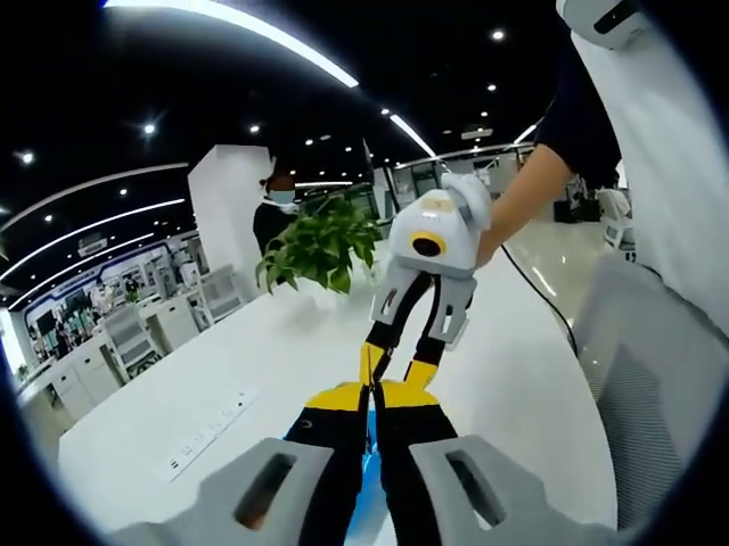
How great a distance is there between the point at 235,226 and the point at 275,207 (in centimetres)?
174.6

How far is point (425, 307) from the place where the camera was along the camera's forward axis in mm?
608

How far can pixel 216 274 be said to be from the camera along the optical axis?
7.086ft

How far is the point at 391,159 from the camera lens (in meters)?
5.303

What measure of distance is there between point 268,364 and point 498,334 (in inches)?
19.94

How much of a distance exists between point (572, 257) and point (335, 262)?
3499mm

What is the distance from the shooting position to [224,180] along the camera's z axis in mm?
2621

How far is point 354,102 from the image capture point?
3060 mm

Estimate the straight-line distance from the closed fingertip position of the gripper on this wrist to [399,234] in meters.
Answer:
0.115

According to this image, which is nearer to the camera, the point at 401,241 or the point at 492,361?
the point at 401,241

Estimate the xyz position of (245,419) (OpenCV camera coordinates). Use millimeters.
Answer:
(-221, 259, 329)

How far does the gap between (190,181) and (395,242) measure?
13.780 feet

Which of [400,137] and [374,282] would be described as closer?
[374,282]

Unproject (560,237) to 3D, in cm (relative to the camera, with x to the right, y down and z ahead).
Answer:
(352.8, -67.8, 337.0)

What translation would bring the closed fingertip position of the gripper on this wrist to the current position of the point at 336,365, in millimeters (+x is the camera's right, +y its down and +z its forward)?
(-70, 125, 338)

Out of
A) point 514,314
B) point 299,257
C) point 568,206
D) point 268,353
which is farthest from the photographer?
point 568,206

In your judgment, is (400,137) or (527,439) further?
(400,137)

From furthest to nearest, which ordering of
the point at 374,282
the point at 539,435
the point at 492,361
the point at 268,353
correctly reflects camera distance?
the point at 374,282 → the point at 268,353 → the point at 492,361 → the point at 539,435

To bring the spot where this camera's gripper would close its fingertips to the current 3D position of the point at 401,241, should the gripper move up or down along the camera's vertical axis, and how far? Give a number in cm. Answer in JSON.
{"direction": "up", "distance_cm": 8.4}

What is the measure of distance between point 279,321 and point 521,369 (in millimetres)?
708

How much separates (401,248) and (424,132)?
5.574m

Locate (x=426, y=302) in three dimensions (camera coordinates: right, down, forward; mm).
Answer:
(153, 76, 633)

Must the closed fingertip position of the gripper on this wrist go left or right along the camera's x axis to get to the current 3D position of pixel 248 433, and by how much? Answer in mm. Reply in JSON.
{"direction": "left", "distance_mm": 201}

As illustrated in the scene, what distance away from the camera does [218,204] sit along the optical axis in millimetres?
2698

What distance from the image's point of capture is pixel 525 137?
4294 millimetres

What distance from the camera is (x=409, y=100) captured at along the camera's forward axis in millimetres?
3274

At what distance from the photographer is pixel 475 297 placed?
579mm
